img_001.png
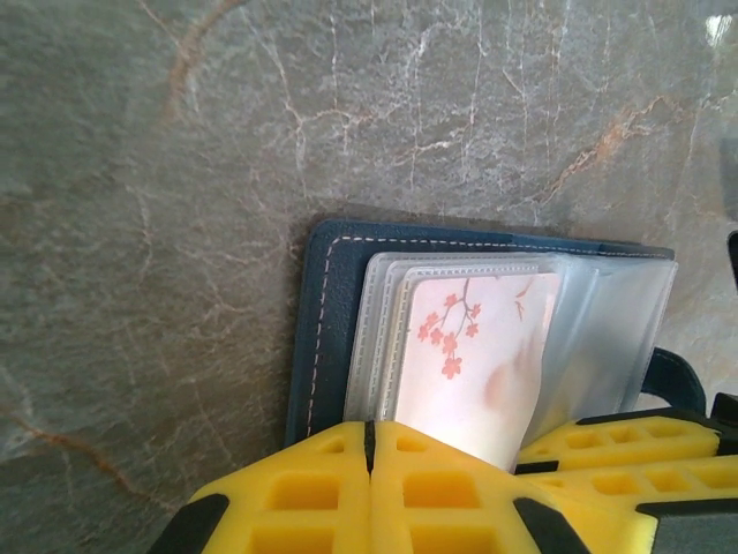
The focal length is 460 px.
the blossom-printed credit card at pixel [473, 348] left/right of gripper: Right.
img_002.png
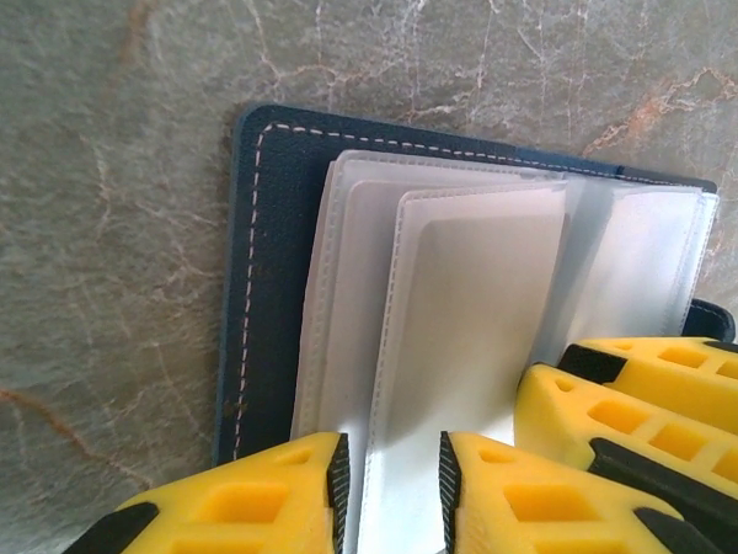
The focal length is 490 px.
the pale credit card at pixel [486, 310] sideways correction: Right: 0.020 metres.
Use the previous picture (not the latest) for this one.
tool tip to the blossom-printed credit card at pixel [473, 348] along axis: 0.019 metres.
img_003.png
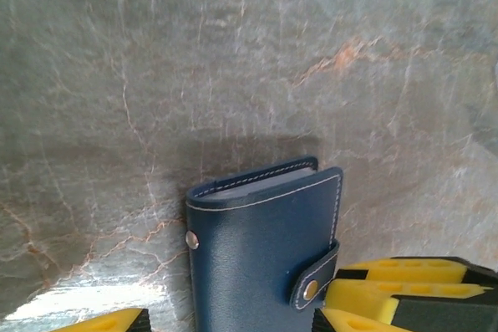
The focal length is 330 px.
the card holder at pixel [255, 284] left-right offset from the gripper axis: Right: 0.010 metres.
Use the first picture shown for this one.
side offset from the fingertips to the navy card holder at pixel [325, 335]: Left: 0.008 metres.
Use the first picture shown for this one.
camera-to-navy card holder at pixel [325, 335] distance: 0.086 metres.
